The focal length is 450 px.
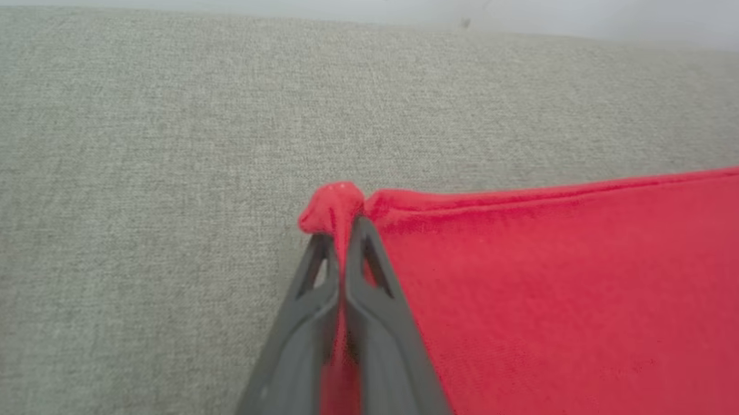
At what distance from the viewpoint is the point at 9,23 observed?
0.198 m

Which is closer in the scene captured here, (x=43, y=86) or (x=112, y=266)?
(x=112, y=266)

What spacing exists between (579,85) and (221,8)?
0.305 metres

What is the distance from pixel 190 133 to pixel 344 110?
0.064 metres

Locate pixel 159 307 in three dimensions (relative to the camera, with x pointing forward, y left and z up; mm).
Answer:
(123, 60, -29)

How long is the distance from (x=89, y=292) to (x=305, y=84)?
120mm

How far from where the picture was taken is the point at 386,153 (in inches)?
6.89

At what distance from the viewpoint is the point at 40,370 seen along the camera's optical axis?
0.356 ft

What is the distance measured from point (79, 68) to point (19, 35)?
0.154 ft

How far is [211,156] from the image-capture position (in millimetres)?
158

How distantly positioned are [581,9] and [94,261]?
495 millimetres

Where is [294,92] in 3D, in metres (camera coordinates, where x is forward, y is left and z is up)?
(0.190, 0.033, 0.051)

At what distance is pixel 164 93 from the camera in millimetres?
176

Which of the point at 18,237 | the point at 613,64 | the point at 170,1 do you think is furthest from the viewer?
the point at 170,1

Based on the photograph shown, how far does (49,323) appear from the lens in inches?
4.54

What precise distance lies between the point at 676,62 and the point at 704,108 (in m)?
0.053

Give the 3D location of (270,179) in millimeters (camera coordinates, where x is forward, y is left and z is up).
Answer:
(157, 36, 10)

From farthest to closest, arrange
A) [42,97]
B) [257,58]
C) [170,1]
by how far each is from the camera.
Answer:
[170,1] > [257,58] > [42,97]

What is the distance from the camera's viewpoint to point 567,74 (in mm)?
241

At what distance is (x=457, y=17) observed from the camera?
436 millimetres

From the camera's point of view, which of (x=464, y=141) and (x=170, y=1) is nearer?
(x=464, y=141)

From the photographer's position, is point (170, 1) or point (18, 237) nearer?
point (18, 237)

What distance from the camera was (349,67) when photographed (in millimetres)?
211
